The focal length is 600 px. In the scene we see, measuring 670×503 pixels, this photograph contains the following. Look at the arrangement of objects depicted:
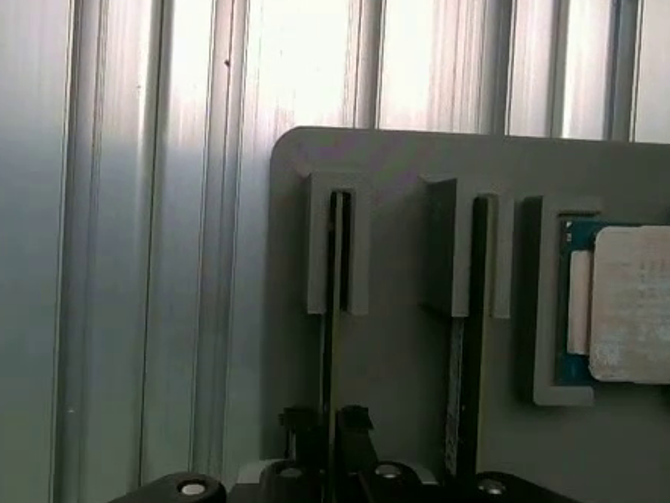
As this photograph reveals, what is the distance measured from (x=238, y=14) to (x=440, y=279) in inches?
3.76

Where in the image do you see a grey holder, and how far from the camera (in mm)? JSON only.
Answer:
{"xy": [402, 187], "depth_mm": 172}

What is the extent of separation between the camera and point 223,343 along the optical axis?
6.82 inches

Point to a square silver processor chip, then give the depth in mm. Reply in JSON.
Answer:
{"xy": [655, 305], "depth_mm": 168}

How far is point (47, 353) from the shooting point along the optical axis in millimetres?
166

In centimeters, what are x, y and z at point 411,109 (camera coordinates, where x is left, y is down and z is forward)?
(-2.2, -4.2, 17.7)

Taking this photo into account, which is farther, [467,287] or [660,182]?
[660,182]

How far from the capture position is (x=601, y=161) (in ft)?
0.590

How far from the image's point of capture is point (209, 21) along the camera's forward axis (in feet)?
0.555

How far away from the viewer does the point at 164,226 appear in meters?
0.169

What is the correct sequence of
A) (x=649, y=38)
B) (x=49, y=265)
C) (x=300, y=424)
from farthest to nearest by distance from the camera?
(x=649, y=38) > (x=49, y=265) > (x=300, y=424)

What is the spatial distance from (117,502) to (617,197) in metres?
0.156

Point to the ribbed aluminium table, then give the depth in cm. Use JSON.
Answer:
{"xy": [40, 249], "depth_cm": 16.4}

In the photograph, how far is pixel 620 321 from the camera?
16.7 centimetres

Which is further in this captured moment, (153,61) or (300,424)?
(153,61)

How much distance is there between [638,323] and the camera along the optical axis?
0.551 ft

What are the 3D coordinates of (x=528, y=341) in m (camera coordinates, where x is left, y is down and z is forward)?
(-0.054, 0.025, 0.172)

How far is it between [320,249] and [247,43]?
0.068 m

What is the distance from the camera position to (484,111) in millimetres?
182

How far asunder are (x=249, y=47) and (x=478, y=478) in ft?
0.419
